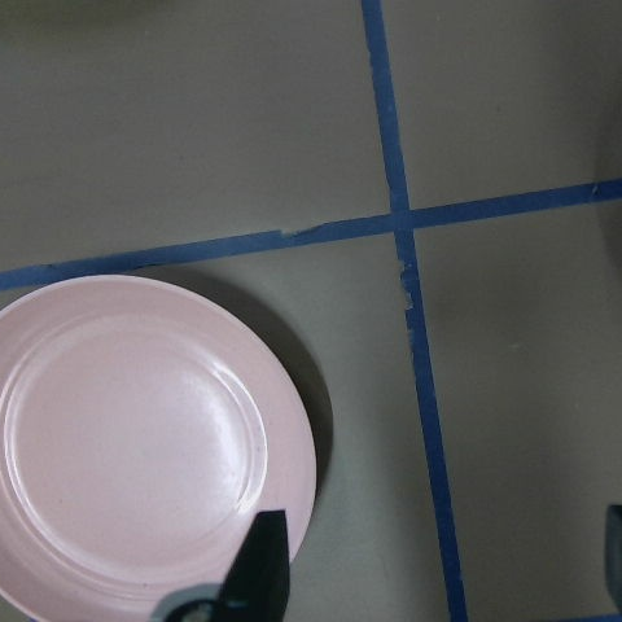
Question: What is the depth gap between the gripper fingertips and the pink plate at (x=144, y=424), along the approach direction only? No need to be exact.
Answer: Around 16 centimetres to go.

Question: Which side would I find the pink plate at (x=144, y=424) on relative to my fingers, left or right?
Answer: Left, as far as I can tell.

